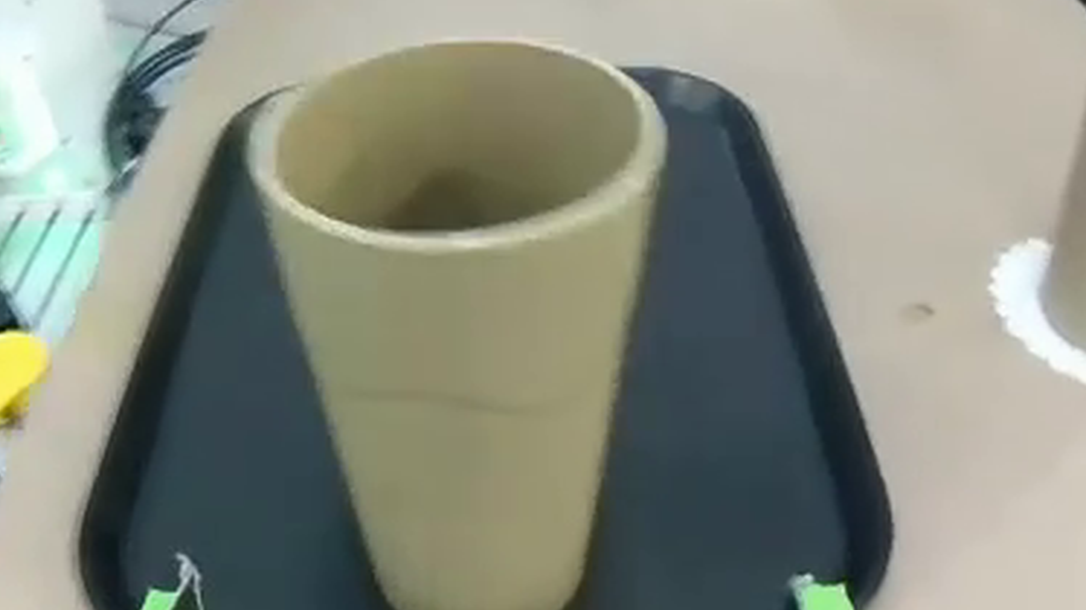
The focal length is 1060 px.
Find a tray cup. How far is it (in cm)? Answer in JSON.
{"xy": [463, 320], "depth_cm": 20.7}
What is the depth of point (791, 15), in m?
0.607
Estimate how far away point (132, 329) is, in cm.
41.8
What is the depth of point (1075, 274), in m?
0.372
